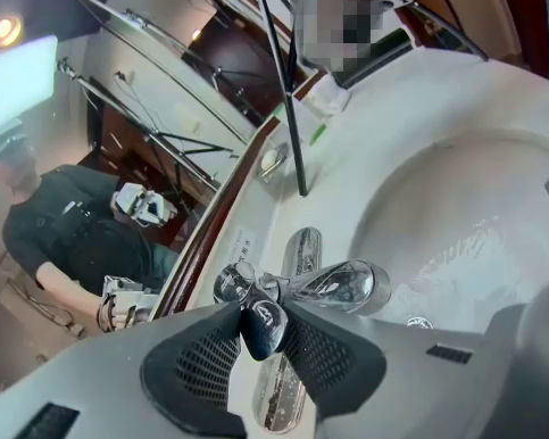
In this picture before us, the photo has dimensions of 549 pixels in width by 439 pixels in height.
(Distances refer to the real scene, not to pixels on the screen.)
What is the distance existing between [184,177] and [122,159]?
1304 millimetres

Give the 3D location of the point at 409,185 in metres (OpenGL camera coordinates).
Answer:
(0.183, 0.045, -0.198)

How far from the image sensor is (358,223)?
222 mm

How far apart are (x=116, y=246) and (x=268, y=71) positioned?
950 millimetres

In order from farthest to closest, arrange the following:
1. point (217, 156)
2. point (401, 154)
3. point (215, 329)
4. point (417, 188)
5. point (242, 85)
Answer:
point (217, 156), point (242, 85), point (401, 154), point (417, 188), point (215, 329)

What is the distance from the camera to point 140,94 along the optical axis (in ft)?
2.047

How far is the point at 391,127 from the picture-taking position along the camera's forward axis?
0.894 feet

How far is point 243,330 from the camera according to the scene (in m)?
0.102

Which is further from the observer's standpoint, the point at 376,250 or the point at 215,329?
the point at 376,250

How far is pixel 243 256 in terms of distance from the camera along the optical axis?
285mm

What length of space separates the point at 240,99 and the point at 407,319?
33.20 inches

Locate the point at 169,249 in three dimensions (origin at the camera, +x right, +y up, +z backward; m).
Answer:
(-0.511, -0.150, -0.750)

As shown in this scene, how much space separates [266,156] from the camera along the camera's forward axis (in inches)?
14.36

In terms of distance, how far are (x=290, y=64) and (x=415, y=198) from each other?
29.7 cm

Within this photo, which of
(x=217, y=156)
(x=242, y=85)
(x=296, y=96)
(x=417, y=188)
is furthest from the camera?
(x=217, y=156)

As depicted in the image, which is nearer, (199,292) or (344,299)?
(344,299)

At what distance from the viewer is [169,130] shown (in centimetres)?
75.1

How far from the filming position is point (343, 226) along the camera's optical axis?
0.235 metres

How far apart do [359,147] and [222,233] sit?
309 millimetres

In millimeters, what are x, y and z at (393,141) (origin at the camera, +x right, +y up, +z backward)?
(209, 134, -252)

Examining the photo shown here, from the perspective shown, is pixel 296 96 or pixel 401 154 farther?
pixel 296 96

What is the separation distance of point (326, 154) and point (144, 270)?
0.791m

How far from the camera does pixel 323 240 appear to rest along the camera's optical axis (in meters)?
0.245
